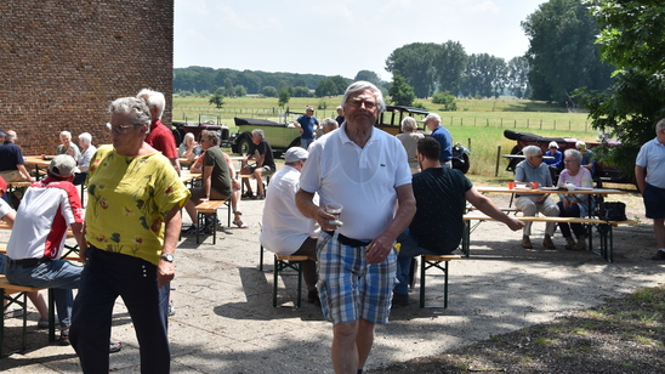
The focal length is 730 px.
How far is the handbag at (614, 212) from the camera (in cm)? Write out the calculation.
Edge pixels: (598, 211), (625, 211)
True size ~ 35.9 cm
Size in the image = 625 - 598 = 27 px
Depth = focal length * true size / size in the image = 730 * 35.9 / 27 = 970.6 cm
